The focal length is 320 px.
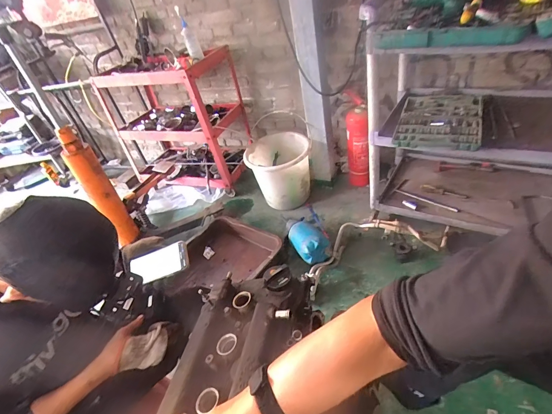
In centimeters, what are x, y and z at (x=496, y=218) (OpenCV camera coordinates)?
(82.0, 4.4, 119.0)

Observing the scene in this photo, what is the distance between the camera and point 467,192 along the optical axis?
1293 millimetres

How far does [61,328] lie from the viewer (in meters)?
0.700

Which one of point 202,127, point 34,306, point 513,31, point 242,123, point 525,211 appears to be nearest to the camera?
point 34,306

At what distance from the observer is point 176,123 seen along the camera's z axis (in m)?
1.678

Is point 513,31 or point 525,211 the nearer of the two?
point 513,31

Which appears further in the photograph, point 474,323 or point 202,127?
point 202,127

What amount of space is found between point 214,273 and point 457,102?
4.112 ft

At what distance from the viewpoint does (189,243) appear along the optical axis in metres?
1.499

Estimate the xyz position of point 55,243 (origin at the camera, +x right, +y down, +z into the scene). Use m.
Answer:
(-0.487, 0.081, 0.706)

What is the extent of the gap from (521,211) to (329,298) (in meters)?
0.780

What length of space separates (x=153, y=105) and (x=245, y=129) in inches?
25.29

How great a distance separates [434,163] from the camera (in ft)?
4.990

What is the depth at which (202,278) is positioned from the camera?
1.498m

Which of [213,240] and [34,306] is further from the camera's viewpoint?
[213,240]

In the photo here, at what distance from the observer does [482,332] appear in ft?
0.775

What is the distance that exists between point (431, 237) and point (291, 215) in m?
0.645

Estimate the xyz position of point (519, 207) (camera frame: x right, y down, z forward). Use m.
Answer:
(0.909, 0.001, 1.194)

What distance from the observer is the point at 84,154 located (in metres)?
1.263

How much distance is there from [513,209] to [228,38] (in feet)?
4.832

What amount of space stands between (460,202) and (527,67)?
24.36 inches

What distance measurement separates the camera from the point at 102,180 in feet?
4.469

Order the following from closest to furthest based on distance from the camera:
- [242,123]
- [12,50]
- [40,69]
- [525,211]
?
[12,50]
[525,211]
[242,123]
[40,69]
